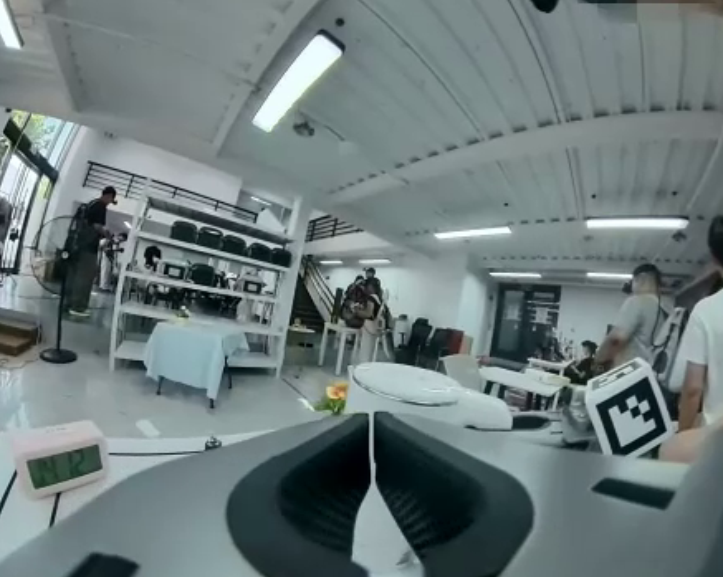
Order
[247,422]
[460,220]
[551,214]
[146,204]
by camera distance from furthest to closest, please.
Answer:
[460,220] > [551,214] > [146,204] > [247,422]

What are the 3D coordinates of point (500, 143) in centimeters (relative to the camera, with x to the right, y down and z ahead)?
(130.8, -140.7, 200.7)

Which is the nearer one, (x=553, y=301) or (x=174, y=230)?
(x=174, y=230)

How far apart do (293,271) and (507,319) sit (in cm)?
414.6

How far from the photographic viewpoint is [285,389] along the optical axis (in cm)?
273.4

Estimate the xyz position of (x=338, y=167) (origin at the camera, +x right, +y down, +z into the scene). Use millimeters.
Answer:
(-322, -1652, 3234)

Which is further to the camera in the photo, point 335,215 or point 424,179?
point 335,215

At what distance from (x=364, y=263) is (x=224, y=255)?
3.15 m

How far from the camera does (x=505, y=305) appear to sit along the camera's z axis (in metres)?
4.60

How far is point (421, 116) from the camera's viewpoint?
6.745ft

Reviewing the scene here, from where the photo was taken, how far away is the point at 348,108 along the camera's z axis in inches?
83.04

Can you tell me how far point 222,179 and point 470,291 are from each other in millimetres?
7967

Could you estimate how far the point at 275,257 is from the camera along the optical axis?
3.21 meters

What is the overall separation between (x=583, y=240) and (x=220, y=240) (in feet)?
17.69

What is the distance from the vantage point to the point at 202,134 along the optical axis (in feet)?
8.77

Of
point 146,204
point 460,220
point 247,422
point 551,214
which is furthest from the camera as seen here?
point 460,220

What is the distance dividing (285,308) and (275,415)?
5.737 feet

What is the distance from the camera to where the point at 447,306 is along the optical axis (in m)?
4.64

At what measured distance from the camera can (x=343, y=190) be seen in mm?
3783

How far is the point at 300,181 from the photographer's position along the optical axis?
3.73 metres

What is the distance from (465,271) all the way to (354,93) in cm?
360.9

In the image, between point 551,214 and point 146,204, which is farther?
point 551,214

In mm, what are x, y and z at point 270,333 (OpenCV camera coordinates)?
(-1159, 562, 3050)
